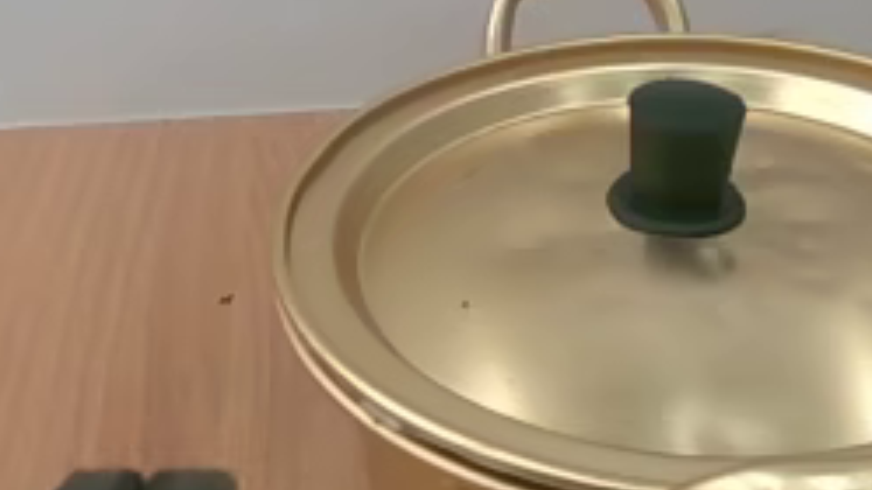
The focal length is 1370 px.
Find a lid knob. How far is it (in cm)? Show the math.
Location: (677, 194)
Edges: (677, 78), (677, 236)
Span in pixels = 236 - 78 = 158 px
Actual span ~ 3.1 cm
Depth = focal length * actual span / span in pixels = 1370 * 3.1 / 158 = 26.9 cm
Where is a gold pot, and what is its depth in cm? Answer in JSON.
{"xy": [709, 334], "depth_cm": 24.6}
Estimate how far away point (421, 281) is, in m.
0.274
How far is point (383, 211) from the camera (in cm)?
30.3
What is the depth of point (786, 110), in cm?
32.7
